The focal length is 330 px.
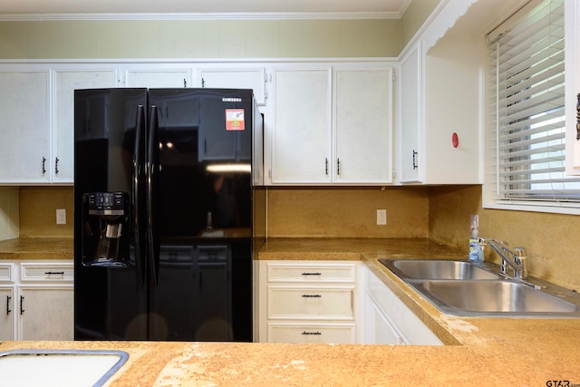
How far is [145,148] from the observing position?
1749 millimetres

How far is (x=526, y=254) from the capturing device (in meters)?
1.40

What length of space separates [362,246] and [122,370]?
185 cm

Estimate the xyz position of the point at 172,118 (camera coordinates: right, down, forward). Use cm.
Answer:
(-63, -40, 176)

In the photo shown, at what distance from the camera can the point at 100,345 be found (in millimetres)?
749

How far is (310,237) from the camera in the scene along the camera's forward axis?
2652 mm

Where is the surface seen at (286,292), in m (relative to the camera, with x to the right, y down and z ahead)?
(-0.02, 0.62, 2.05)

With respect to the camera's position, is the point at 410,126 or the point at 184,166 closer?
the point at 184,166

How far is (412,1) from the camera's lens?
214 cm

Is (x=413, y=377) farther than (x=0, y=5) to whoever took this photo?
No

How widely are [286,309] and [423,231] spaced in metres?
1.32

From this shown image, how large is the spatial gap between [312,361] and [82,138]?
1.75 m

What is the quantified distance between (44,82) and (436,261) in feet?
9.22

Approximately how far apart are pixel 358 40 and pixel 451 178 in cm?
124

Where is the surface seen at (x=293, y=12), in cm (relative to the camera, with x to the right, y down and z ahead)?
(2, -131, 238)

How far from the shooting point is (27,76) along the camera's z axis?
7.55 feet

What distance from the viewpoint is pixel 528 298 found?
128cm

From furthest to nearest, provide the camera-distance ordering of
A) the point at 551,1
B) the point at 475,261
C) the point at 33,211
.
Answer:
the point at 33,211 → the point at 475,261 → the point at 551,1

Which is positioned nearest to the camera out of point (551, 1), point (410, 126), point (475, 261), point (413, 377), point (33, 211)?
point (413, 377)

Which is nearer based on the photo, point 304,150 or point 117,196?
point 117,196

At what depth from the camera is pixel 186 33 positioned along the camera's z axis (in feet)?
7.89

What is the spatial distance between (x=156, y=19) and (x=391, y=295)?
2.41 meters

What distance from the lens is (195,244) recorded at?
1.76 meters
